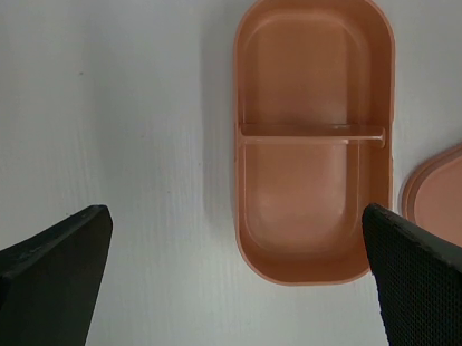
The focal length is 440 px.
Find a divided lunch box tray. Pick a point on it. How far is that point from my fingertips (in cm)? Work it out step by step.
Where the fingertips would meet: at (232, 215), depth: about 14.9 cm
Divided lunch box tray: at (311, 47), depth: about 30.8 cm
Forward = object depth - fingertip depth = 30.8 - 14.9 = 15.9 cm
Right of the fingertips: about 5.7 cm
Down from the fingertips: about -9.8 cm
Total distance = sqrt(forward^2 + right^2 + down^2) = sqrt(15.9^2 + 5.7^2 + (-9.8)^2) = 19.5 cm
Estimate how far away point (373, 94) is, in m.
0.303
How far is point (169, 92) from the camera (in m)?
0.309
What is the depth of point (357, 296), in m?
0.330
